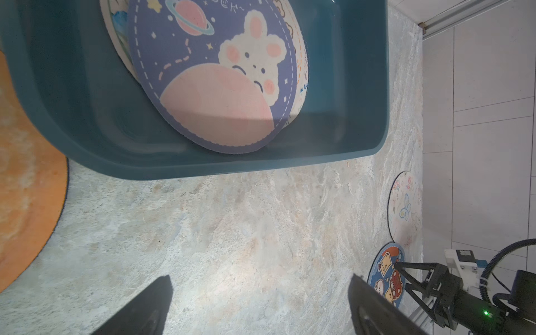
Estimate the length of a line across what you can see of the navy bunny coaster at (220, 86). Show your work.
True span ≈ 17.3 cm
Opposite edges: (138, 76), (296, 76)
Span in the image = 296 - 138 = 158 px
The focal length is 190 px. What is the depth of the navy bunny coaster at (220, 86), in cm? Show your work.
Distance from the camera = focal length × true span / span in the image = 190 × 17.3 / 158 = 20.8 cm
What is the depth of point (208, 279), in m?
0.21
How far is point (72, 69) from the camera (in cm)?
13.8
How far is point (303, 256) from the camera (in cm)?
28.1
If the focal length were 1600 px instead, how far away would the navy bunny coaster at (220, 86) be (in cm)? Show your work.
Distance from the camera = focal length × true span / span in the image = 1600 × 17.3 / 158 = 175.2 cm
